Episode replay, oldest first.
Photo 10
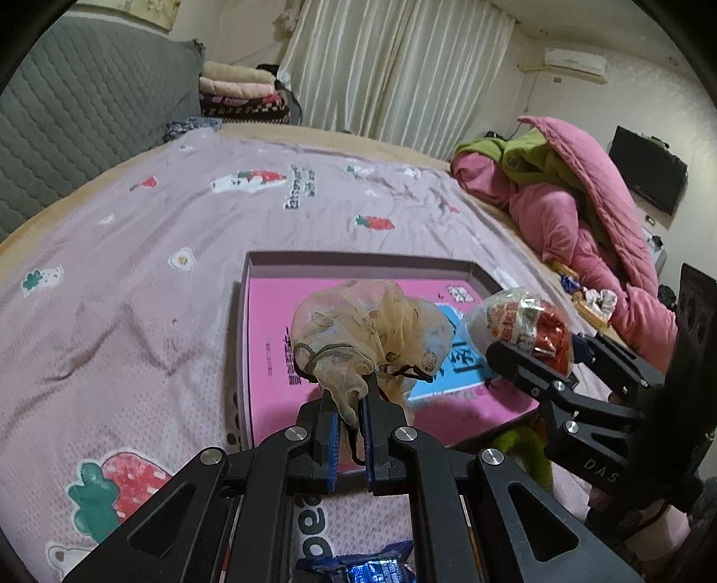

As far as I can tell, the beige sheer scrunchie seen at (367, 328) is 4.2 inches from the camera.
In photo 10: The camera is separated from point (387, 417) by 3.4 inches.
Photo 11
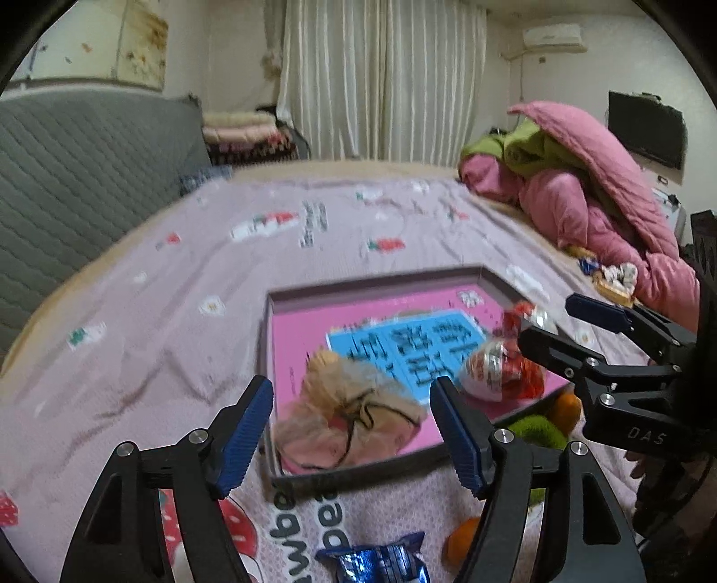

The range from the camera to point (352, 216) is 23.6 inches.
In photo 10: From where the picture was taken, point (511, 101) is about 85.3 inches away.
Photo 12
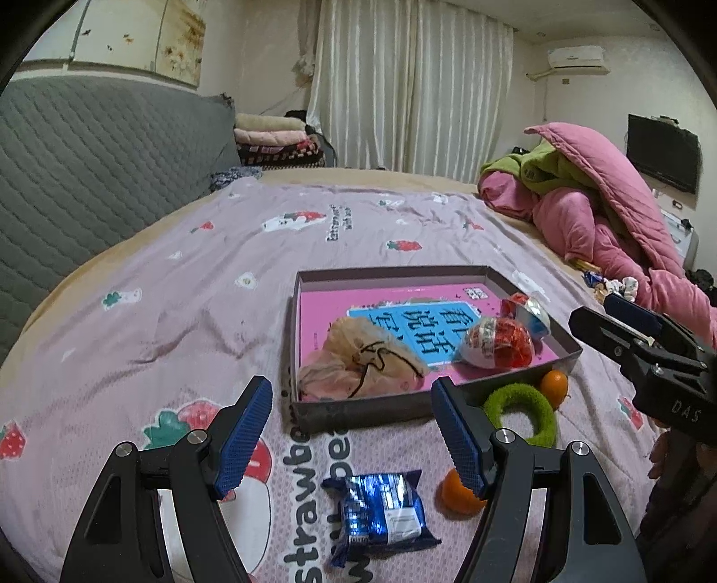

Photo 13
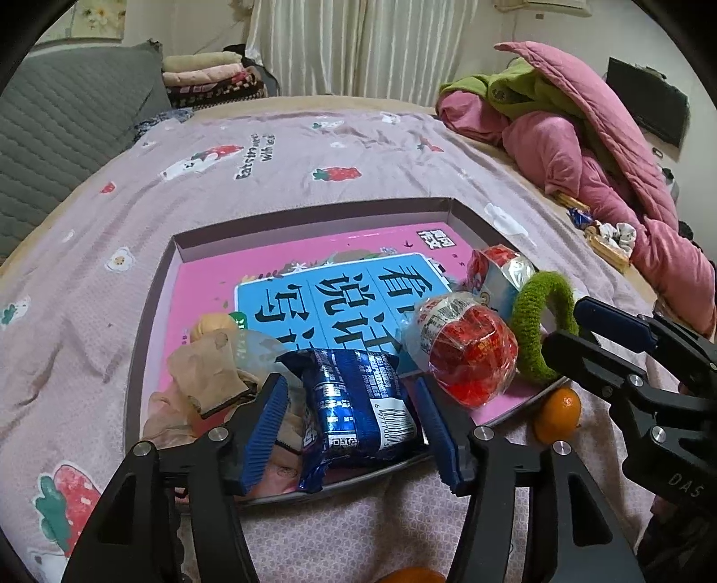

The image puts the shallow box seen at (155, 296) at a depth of 6.6 inches.
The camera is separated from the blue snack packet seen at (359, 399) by 4.3 inches.
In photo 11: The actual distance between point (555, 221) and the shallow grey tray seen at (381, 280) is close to 22.2 inches.
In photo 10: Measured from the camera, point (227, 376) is 7.4 inches away.
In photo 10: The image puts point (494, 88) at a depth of 80.9 inches.
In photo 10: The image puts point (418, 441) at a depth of 2.9 inches.
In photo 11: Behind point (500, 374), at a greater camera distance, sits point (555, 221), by 14.5 inches.
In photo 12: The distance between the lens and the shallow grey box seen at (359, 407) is 7.5 inches.
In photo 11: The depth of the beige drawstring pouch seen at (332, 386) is 7.0 inches.
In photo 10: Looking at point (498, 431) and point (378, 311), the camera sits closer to point (378, 311).
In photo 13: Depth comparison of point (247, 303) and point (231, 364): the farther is point (247, 303).
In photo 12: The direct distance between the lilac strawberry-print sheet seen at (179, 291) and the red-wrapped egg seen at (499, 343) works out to 15.9 inches.
